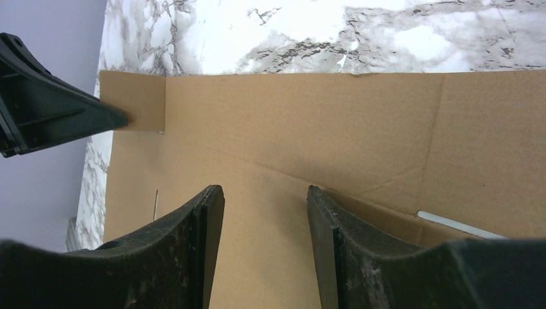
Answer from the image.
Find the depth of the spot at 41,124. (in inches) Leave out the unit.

9.4

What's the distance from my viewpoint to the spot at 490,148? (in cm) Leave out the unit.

10.0

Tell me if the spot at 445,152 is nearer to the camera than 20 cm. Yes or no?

yes

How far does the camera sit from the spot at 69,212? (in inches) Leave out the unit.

24.9

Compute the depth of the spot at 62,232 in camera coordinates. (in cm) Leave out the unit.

64.1

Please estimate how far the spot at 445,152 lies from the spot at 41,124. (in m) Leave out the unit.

0.299

